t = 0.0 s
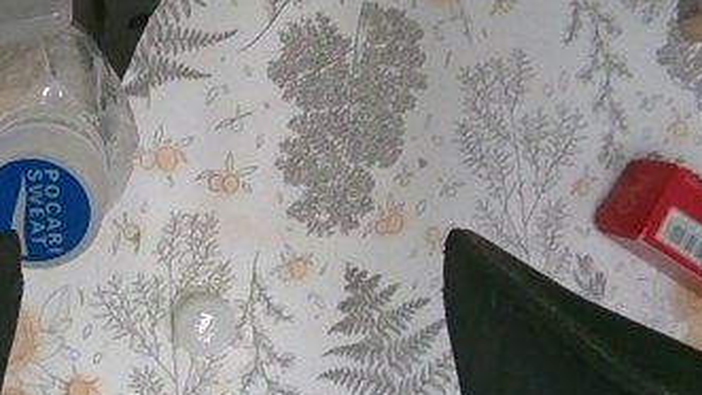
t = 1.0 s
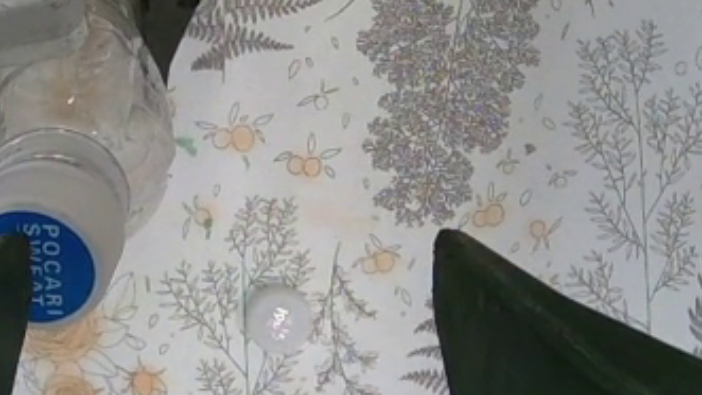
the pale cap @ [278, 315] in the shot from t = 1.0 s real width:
32 mm.
